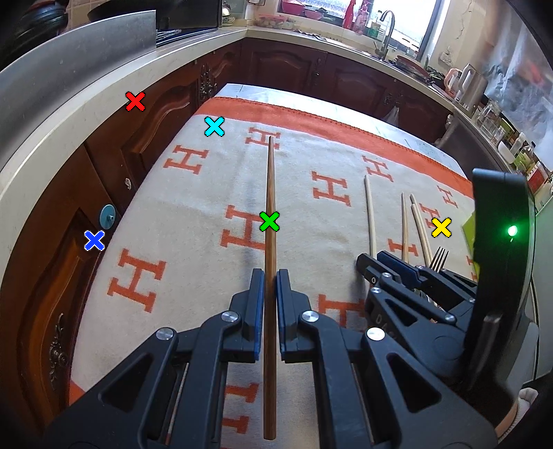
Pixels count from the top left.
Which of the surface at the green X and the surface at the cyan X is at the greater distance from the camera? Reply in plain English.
The more distant is the surface at the cyan X.
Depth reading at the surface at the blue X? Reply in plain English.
Around 21.6cm.
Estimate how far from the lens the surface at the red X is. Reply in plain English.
23.0cm.
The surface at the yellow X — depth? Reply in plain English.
It's roughly 24.4cm from the lens.
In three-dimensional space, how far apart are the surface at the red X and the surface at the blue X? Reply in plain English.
Just about 20.7cm.
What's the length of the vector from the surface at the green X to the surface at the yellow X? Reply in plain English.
Close to 27.3cm.
